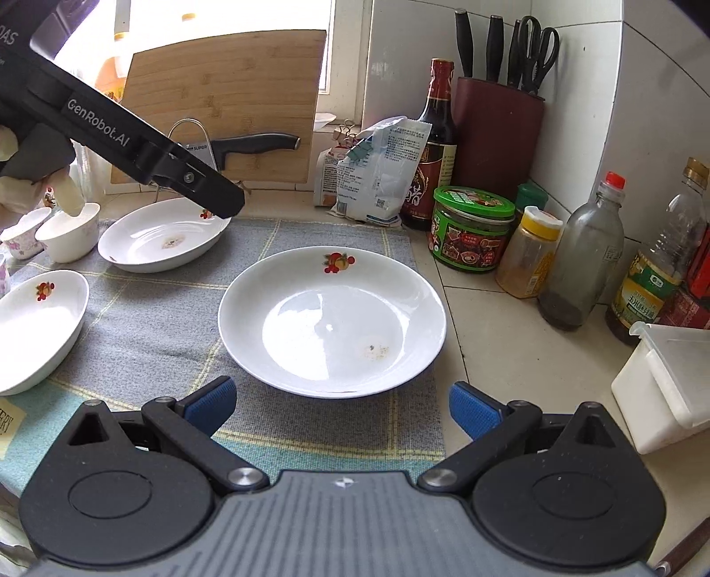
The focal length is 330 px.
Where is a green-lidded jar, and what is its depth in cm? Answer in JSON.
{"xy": [471, 221], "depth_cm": 33.3}
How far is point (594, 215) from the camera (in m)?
0.239
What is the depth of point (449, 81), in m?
0.335
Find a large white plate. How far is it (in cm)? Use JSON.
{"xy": [353, 331], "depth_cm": 28.0}
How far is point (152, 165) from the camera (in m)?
0.180
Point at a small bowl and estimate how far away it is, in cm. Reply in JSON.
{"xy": [67, 237], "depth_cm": 30.2}
